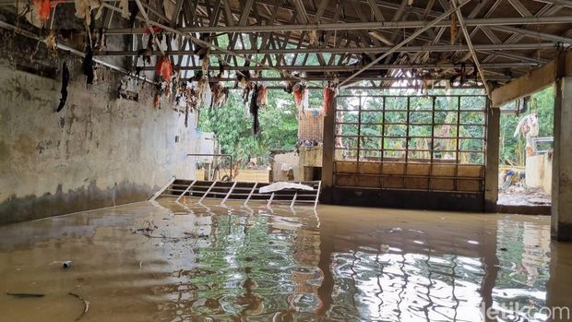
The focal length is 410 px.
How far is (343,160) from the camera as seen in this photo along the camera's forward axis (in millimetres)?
13812

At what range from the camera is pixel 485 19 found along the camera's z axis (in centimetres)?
607

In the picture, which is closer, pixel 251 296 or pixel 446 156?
pixel 251 296

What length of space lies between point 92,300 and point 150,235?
3129mm

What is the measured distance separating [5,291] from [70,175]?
5.95m

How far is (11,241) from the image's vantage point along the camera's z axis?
237 inches

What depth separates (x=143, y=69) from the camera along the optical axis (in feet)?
37.4

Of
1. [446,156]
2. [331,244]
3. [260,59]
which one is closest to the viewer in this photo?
[331,244]

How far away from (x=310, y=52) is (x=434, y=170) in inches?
269

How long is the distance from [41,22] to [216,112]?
19.8m

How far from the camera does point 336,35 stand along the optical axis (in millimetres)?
9977

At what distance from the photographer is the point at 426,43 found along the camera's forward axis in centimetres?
898

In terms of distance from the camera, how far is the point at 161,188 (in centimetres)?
1365

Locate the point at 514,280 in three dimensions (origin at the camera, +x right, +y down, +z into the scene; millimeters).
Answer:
(2507, 1307, 4539)

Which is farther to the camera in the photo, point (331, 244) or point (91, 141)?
point (91, 141)

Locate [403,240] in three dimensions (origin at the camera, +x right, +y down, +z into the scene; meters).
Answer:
(1.99, 1.34, 6.98)

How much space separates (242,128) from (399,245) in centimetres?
1961

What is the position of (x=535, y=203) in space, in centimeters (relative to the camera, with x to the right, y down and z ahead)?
(768, 131, 1272)

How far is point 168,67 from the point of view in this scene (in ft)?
29.6

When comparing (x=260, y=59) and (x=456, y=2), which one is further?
(x=260, y=59)

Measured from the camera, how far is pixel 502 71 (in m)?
10.9

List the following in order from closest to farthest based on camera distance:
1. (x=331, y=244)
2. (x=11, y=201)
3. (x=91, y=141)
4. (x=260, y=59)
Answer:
(x=331, y=244) → (x=11, y=201) → (x=91, y=141) → (x=260, y=59)

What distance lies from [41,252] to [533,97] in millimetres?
24089
